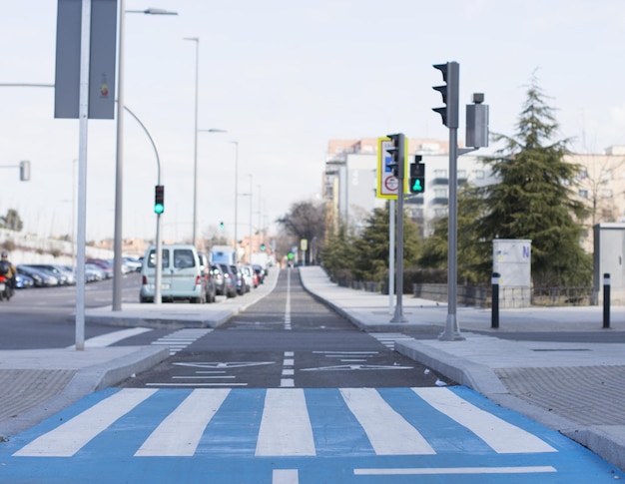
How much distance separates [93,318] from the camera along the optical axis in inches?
933

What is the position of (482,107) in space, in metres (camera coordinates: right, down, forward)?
(3.05, -2.42, 16.16)

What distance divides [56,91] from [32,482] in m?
8.52

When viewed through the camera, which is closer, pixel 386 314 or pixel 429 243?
pixel 386 314

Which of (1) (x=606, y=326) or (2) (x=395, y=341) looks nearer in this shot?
(2) (x=395, y=341)

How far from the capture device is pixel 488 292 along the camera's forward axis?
28.8 meters

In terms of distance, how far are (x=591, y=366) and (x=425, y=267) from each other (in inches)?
1670

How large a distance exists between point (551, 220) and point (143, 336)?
18.7 metres

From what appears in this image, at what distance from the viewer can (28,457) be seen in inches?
251

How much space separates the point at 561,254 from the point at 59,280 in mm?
46334

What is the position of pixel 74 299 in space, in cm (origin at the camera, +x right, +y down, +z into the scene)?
(-1095, 266, 4144)

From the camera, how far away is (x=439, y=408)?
867 cm

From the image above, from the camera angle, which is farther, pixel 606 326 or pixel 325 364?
pixel 606 326

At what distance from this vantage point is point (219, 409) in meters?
8.70

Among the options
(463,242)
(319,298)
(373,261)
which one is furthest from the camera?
(373,261)

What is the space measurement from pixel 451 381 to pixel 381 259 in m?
48.7

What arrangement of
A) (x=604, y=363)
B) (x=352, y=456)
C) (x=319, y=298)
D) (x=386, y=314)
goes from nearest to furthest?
1. (x=352, y=456)
2. (x=604, y=363)
3. (x=386, y=314)
4. (x=319, y=298)

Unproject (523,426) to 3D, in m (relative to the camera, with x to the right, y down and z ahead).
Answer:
(1.77, 1.55, 7.54)

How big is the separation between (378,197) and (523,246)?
5513mm

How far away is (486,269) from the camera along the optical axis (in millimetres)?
34031

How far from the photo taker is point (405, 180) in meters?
24.1

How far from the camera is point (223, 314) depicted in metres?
25.5

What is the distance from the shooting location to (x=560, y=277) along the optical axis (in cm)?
3303
